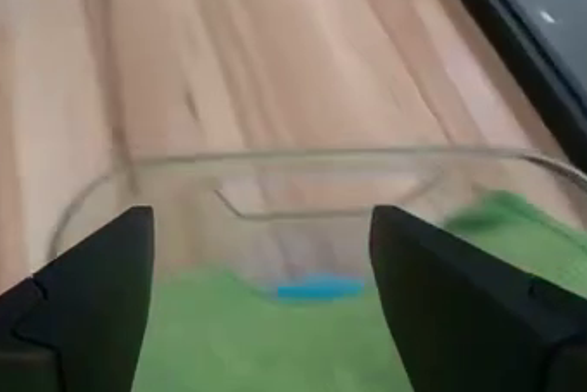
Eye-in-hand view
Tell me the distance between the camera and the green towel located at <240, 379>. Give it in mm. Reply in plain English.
It's 192 millimetres away.
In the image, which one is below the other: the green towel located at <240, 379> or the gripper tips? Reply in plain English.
In the image, the green towel located at <240, 379> is below the gripper tips.
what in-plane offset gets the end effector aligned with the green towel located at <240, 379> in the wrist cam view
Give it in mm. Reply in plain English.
I'd say 2 millimetres to the left and 91 millimetres down.
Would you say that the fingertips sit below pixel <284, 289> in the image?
No.
